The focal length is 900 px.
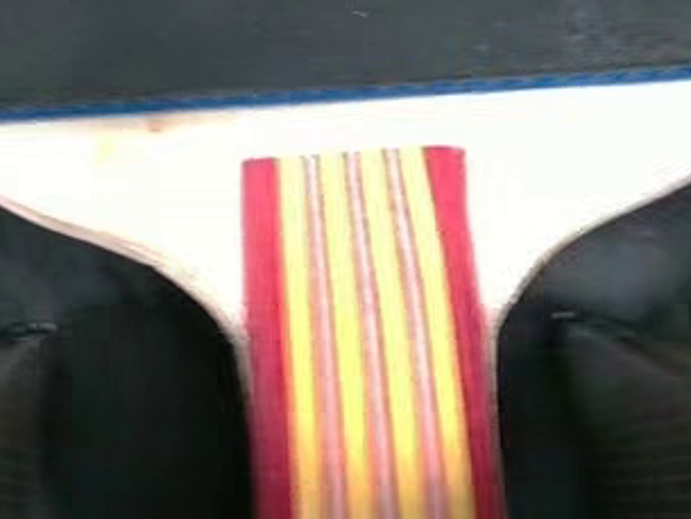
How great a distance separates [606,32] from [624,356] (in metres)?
0.040

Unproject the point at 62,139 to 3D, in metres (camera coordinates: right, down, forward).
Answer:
(-0.033, -0.014, 0.102)

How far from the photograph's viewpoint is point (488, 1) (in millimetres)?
111

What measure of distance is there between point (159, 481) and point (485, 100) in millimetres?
60

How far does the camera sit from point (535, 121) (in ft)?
0.353

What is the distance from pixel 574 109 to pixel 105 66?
55 mm

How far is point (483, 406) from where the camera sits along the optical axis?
3.69 inches

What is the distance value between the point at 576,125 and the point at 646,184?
10 mm

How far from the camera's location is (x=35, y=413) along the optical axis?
3.96 inches

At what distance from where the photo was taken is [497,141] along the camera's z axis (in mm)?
106

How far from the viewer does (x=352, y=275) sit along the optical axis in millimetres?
97

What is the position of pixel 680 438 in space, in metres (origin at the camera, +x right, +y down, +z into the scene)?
(0.030, 0.016, 0.086)

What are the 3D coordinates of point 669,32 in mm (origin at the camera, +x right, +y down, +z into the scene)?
(38, -27, 112)

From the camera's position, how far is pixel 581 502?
0.104 metres

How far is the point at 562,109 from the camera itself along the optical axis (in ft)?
0.355

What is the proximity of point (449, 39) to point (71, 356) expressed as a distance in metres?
0.061

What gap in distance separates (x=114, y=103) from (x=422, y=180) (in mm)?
37

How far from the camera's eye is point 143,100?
10.3cm
